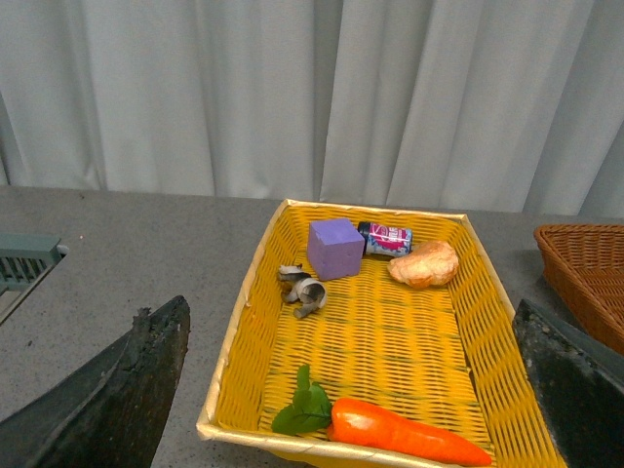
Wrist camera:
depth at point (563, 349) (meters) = 0.08
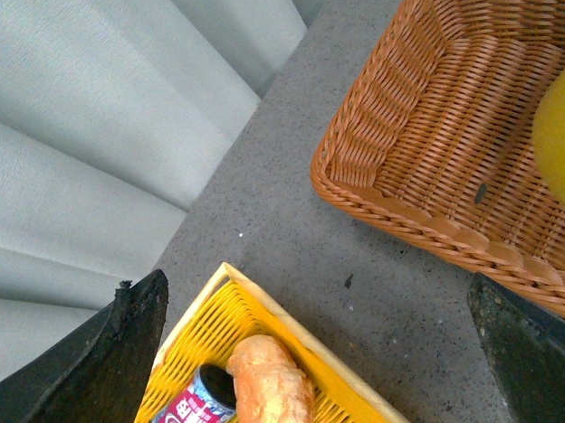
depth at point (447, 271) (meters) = 0.28
